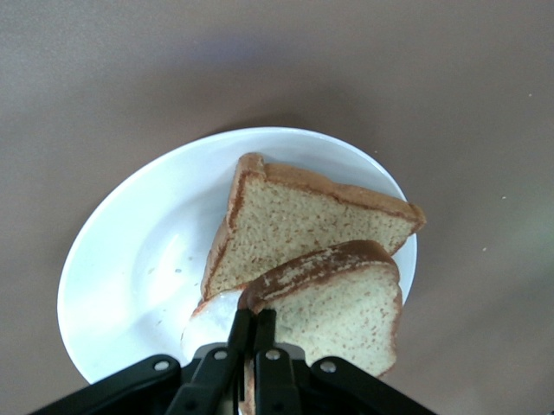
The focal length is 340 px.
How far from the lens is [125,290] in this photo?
19.6cm

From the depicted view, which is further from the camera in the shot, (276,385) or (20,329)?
(20,329)

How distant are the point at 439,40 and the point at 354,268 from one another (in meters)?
0.156

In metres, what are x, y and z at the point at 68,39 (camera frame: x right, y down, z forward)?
(-0.099, -0.080, 0.156)

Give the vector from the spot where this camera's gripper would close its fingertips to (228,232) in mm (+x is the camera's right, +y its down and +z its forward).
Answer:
(-16, -47, 14)

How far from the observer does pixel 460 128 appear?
9.48 inches

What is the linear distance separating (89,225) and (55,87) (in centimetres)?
7.0

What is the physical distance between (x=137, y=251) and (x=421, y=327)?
27.5 centimetres

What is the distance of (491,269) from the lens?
318mm

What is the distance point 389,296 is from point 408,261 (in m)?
0.062

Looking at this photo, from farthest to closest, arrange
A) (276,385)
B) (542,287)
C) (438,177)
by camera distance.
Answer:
(542,287) → (438,177) → (276,385)

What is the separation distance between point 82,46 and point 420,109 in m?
0.201

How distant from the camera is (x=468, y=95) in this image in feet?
0.758

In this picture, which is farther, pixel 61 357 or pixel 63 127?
pixel 61 357

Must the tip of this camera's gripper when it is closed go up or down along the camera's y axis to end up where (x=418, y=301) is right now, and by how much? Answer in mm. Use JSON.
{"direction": "down", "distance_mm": 26}

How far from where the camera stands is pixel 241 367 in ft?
0.418

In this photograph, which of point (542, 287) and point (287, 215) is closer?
point (287, 215)

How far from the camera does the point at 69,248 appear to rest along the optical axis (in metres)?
0.197

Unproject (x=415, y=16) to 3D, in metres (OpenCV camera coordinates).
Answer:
(0.082, -0.115, 0.198)

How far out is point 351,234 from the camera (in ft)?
0.639

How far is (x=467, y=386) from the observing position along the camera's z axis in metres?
0.401

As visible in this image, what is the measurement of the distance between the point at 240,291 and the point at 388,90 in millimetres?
154

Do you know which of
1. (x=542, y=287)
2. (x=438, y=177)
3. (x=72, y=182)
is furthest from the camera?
(x=542, y=287)

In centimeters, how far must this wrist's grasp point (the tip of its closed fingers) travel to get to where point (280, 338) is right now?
1.3

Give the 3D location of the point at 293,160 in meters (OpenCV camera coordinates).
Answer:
(0.008, -0.026, 0.182)

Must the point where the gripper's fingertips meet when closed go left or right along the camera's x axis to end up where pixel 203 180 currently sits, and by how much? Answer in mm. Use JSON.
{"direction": "left", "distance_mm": 29}

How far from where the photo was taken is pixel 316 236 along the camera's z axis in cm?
18.9
